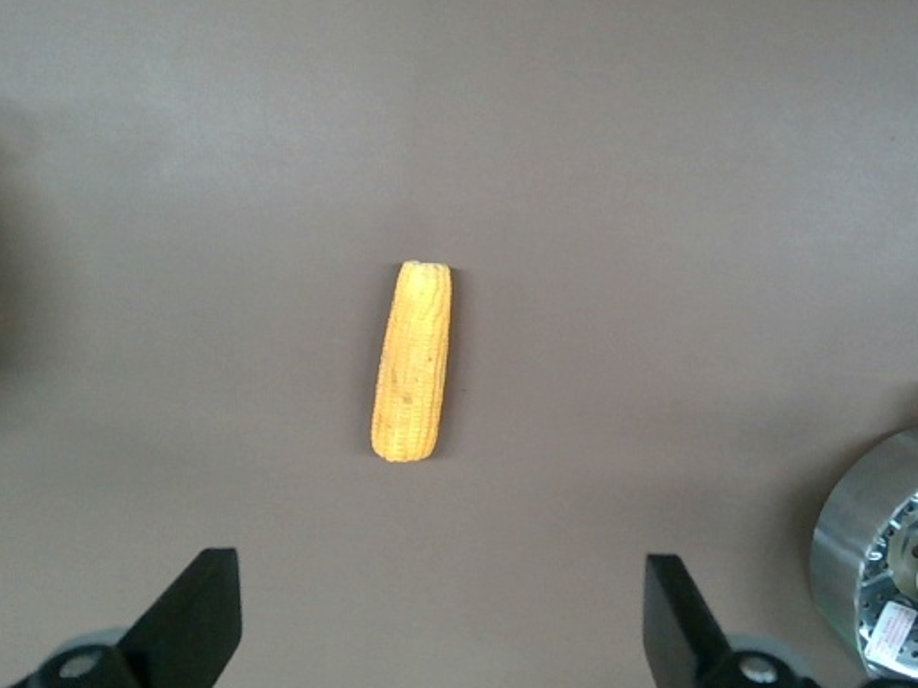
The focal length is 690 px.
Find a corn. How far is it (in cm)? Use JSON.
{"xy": [411, 368], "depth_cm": 51.0}
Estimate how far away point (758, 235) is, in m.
0.544
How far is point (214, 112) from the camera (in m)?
0.536
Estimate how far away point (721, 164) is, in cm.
53.8
